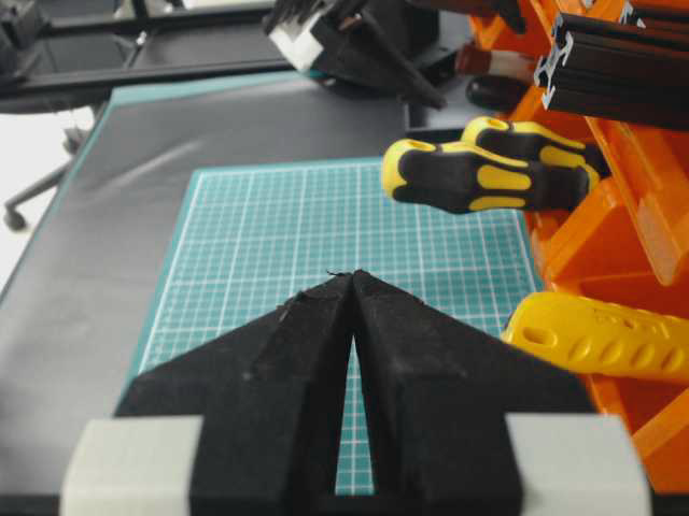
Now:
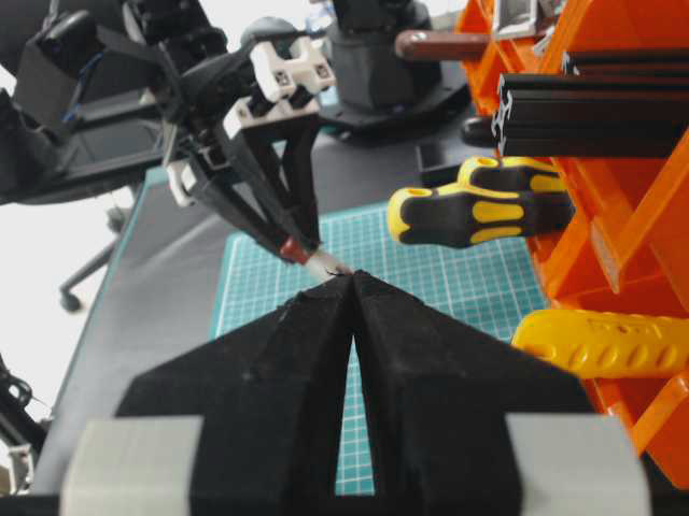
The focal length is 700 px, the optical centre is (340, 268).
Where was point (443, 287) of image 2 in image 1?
[416, 254]
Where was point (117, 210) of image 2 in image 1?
[76, 130]
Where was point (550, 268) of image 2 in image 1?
[552, 248]
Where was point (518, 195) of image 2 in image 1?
[527, 164]
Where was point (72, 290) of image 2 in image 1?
[18, 208]
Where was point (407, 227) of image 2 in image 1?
[403, 182]
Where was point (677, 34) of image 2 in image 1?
out of view
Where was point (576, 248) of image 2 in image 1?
[586, 231]
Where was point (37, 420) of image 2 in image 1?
out of view
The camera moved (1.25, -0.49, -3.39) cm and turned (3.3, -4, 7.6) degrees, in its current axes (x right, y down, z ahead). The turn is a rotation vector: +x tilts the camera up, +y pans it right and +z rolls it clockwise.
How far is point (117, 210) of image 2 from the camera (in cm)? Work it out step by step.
In image 1: (76, 130)
Lens distortion: small
Corrected for the turn = (76, 130) rotated by (-3.3, 4, -7.6) degrees = (120, 206)
Disparity in y = 206 - 210 = -4 px, too small to triangulate
Depth by eye ~ 204.3 cm
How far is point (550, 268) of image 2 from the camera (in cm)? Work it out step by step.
In image 1: (552, 248)
Lens distortion: small
Corrected for the turn = (552, 248) rotated by (-3.3, 4, -7.6) degrees = (604, 256)
Disparity in x = 604 - 550 = 54 px
Pixels from centre = 604 - 340 = 264 px
Depth = (focal length * move right - pixels from centre * move ahead) / disparity = (700 * 1.25 - 264 * (-3.39)) / 54 = (875 - (-894.96)) / 54 = 1769.96 / 54 = 32.8 cm
